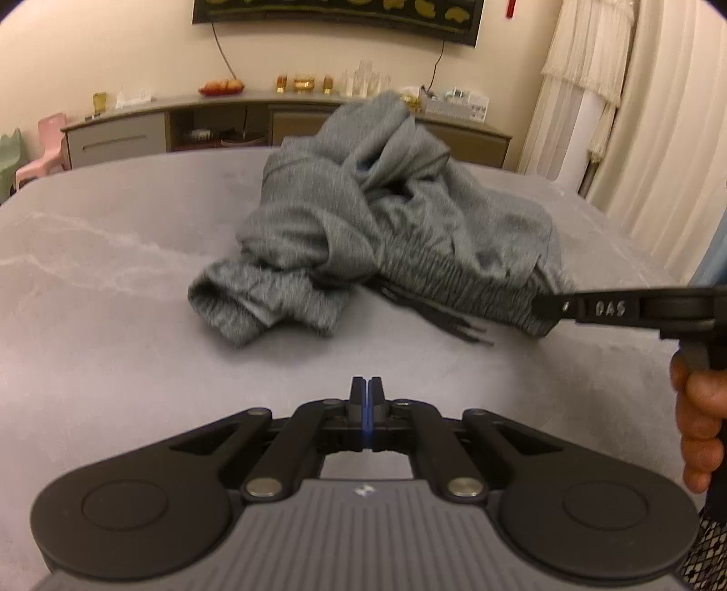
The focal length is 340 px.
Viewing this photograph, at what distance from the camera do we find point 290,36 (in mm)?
1233

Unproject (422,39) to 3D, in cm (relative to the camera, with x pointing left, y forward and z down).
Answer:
(-28.9, 131.0, -136.4)

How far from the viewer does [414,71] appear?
1.434 meters

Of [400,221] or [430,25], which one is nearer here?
[400,221]

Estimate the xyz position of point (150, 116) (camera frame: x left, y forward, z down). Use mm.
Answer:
(945, 1104, -854)

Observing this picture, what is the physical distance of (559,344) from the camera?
10.54 inches

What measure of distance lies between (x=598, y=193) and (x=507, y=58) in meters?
0.904

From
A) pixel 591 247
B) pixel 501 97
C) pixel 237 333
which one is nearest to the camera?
pixel 237 333

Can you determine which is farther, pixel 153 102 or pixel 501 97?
pixel 501 97

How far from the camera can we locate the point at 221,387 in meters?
0.195

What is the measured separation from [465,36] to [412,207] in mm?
1676

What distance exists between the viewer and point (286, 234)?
223 millimetres

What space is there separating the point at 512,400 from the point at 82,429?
0.286 m

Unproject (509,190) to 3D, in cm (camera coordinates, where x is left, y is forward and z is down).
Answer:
(-27.2, 57.8, -22.5)

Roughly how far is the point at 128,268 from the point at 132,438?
18.3 centimetres

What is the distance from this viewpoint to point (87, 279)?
0.249 meters

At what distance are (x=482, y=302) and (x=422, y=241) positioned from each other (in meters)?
0.067

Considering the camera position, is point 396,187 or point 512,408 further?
point 396,187

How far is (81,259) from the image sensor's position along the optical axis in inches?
10.59

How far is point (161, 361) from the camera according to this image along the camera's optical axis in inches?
7.92

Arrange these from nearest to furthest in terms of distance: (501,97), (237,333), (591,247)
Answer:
(237,333), (591,247), (501,97)

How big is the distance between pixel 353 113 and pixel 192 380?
0.320 meters

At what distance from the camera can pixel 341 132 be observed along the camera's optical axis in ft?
1.094
